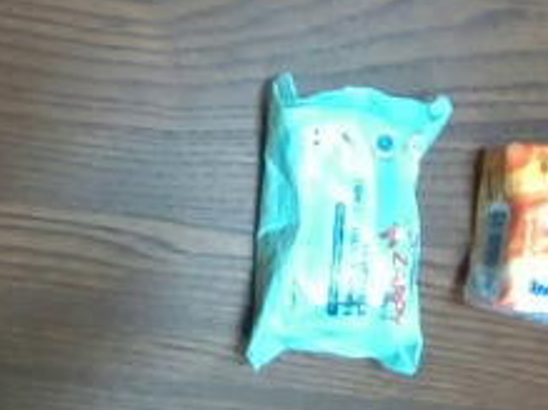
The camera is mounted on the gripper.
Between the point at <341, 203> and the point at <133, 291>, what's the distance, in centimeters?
About 10 centimeters, straight-line.
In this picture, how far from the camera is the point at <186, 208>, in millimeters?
Approximately 369 millimeters.
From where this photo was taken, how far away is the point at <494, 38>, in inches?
It's about 16 inches away.
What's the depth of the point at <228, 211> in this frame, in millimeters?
374 millimeters or so.
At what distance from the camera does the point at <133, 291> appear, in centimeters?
Around 36 centimeters.
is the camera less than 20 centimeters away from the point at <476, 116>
No
